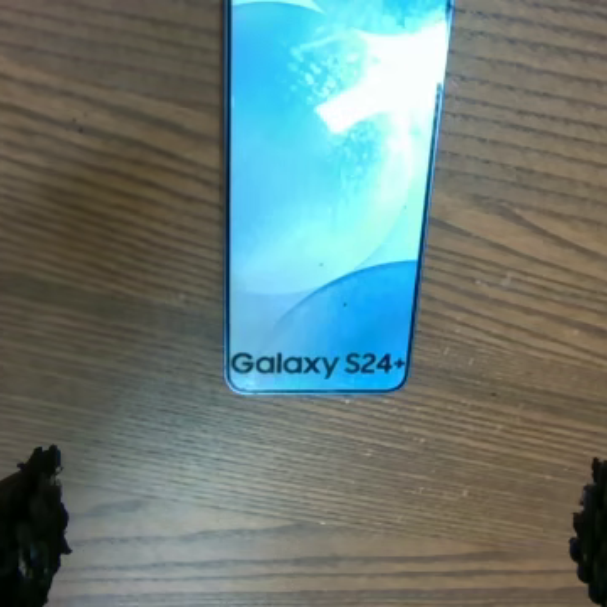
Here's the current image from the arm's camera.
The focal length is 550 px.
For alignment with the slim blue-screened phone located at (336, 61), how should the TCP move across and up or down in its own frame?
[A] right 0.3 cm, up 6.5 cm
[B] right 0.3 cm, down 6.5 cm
A
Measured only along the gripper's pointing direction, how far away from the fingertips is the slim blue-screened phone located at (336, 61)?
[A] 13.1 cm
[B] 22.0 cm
A
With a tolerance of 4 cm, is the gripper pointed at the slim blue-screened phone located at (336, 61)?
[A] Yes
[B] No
B
